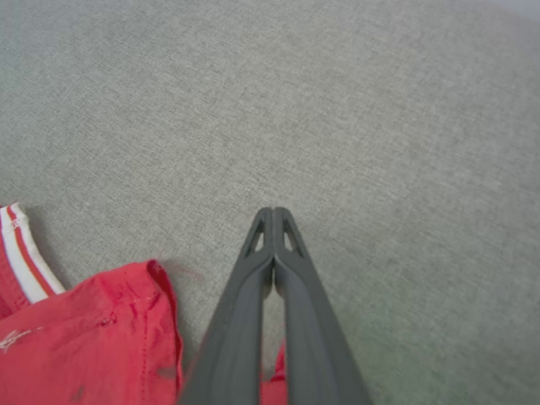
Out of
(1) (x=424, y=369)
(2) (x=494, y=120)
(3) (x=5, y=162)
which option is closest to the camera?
(1) (x=424, y=369)

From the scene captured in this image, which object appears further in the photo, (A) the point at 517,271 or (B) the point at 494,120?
(B) the point at 494,120

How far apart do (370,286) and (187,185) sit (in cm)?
11.1

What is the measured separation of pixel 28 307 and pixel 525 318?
0.748ft

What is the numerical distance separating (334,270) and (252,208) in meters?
0.05

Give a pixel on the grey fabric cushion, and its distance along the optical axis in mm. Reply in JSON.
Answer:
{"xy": [361, 112], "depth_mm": 161}

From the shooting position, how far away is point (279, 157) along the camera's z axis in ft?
0.51

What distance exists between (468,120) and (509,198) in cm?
4.9

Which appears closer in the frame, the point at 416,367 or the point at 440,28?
the point at 416,367

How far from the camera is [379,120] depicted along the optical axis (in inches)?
6.22

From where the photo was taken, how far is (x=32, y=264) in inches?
5.70

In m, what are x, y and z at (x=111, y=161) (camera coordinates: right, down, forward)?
(-0.098, -0.025, 0.168)

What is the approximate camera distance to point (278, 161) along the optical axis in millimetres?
155

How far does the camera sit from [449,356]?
0.391 ft

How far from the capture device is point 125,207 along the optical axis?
6.21 inches

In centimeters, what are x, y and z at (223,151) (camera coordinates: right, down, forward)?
(-2.7, -3.0, 16.1)

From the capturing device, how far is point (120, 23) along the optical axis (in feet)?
0.69

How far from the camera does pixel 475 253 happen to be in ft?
0.43
